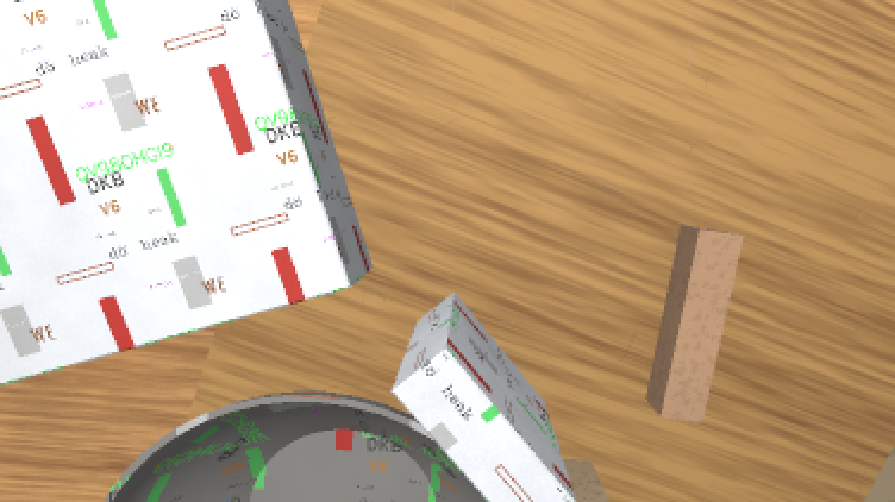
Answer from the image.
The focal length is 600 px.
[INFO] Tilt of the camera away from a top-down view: 7°
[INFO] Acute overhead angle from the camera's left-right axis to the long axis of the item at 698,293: 82°
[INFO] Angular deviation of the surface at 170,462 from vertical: 25°
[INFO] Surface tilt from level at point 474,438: 0°
